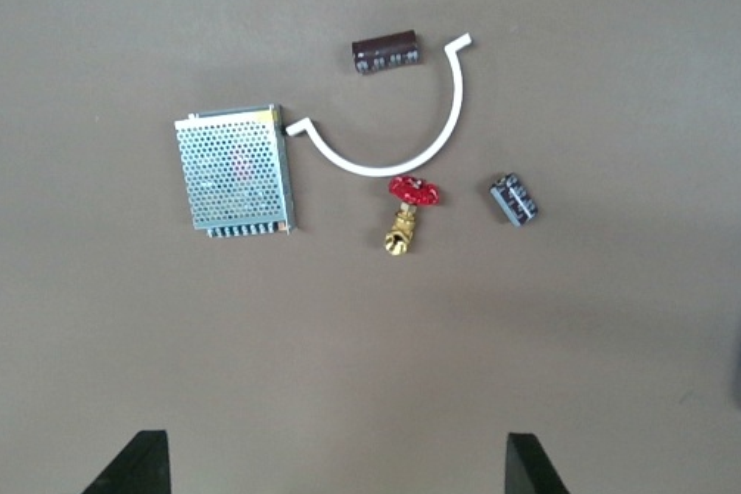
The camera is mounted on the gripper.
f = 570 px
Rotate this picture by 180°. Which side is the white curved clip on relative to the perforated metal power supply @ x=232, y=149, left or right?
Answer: left
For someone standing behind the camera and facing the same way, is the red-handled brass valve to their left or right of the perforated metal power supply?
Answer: right
